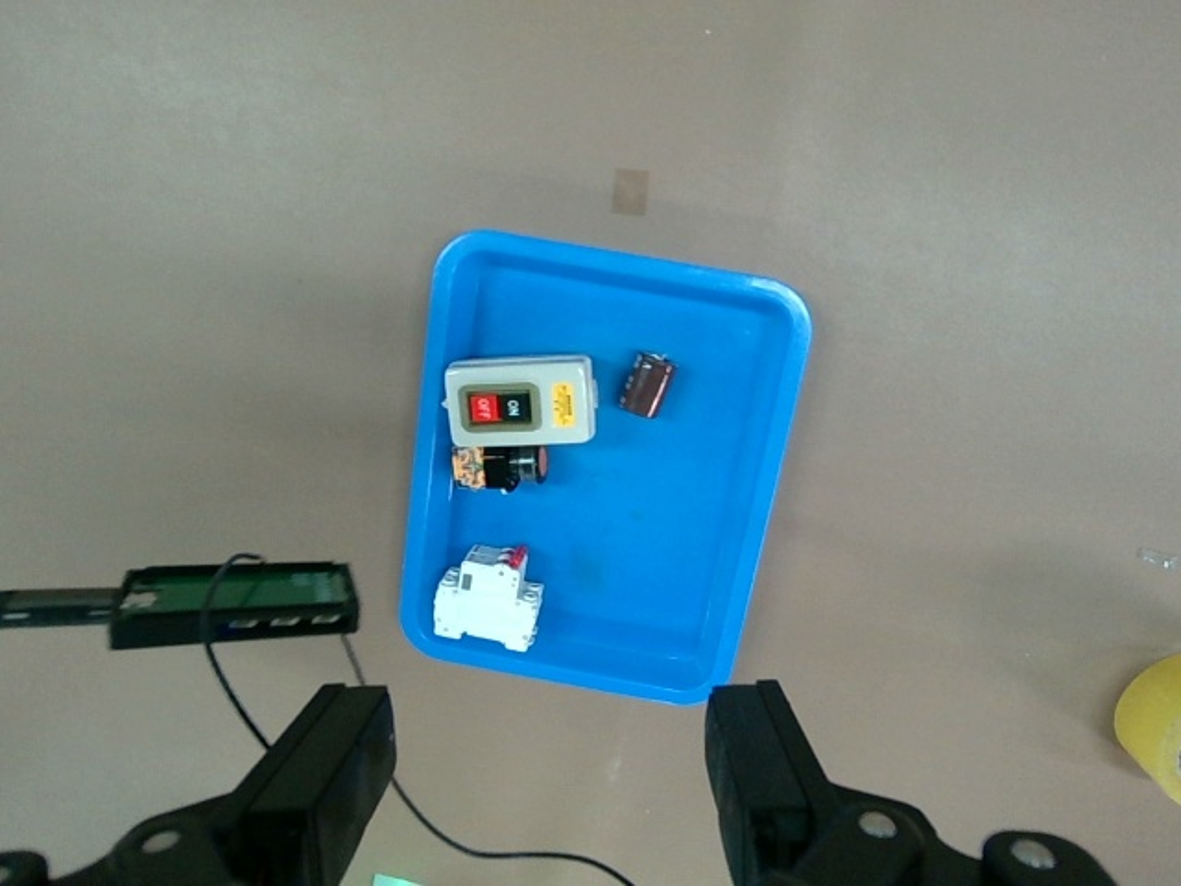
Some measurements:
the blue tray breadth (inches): 10.3
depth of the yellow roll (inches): 21.2
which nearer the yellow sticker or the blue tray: yellow sticker
